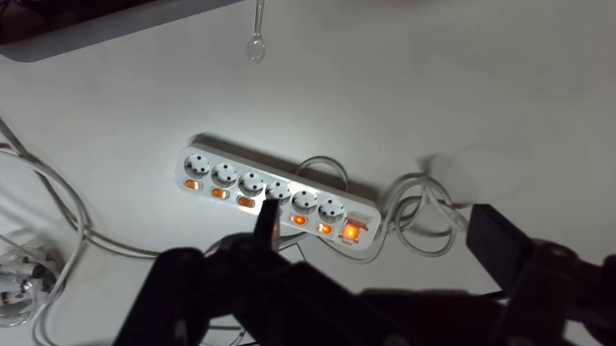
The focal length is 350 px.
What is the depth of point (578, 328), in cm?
64.6
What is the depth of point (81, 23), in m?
0.51
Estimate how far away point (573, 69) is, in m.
0.52
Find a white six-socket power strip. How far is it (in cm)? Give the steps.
Position in the image: (324, 212)
Opposite edges: (176, 165), (375, 232)
Size in pixels = sqrt((375 - 176)^2 + (232 - 165)^2) = 210 px
Actual size ≈ 31.3 cm
Depth = focal length * actual size / size in pixels = 350 * 31.3 / 210 = 52.2 cm
